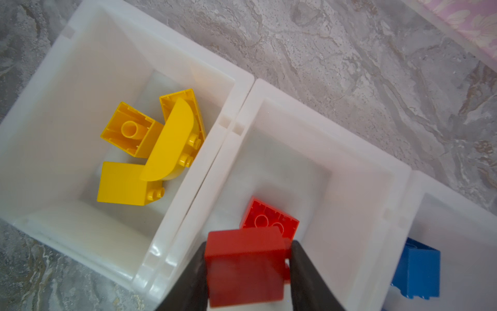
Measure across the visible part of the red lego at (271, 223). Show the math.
Physical size ~ 5.0 cm
Endpoints: (245, 211), (294, 234)
Size in the image = sqrt((294 - 245)**2 + (234 - 211)**2) = 54 px
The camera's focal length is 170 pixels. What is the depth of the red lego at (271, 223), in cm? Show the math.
Depth = focal length * physical size / size in the image = 170 * 5.0 / 54 = 15.7 cm
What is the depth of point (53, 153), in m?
0.129
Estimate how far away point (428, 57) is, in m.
0.216
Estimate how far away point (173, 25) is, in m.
0.197
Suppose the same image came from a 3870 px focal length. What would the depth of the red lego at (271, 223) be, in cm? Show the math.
Depth = focal length * physical size / size in the image = 3870 * 5.0 / 54 = 358.3 cm
